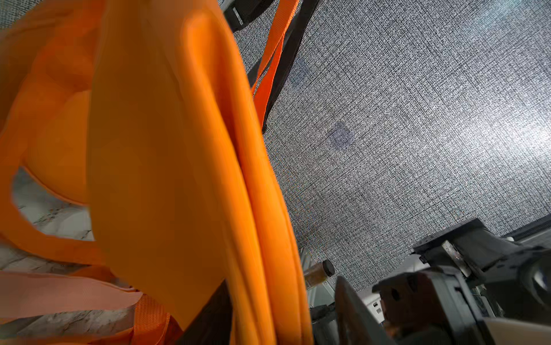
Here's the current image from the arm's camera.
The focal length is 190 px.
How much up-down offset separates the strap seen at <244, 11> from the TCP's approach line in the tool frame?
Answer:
up by 14.8 centimetres
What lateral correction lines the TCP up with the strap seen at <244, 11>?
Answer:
left by 4.4 centimetres
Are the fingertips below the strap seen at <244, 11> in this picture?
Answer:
yes
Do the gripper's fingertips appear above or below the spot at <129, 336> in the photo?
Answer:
above
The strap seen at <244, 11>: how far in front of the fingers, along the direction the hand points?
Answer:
22.1 centimetres
